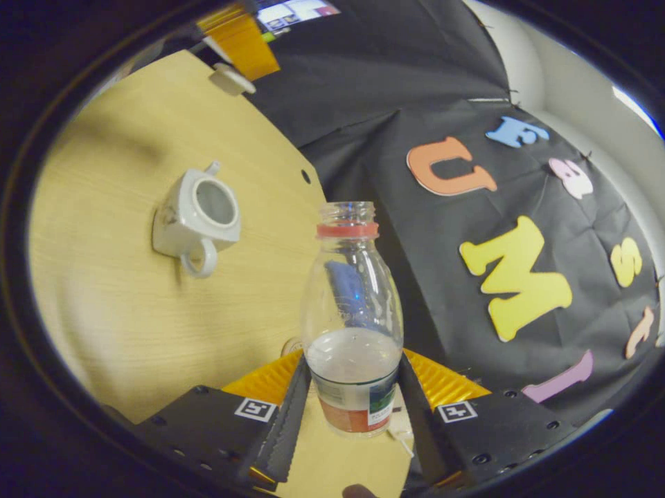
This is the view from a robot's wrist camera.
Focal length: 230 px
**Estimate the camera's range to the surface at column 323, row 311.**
around 10.1 cm

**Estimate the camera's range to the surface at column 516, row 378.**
around 35.7 cm

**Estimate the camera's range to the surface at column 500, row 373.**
around 39.7 cm

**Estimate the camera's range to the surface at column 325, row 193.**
around 91.5 cm

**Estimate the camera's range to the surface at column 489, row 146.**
around 76.8 cm

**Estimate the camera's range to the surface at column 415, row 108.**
around 96.1 cm

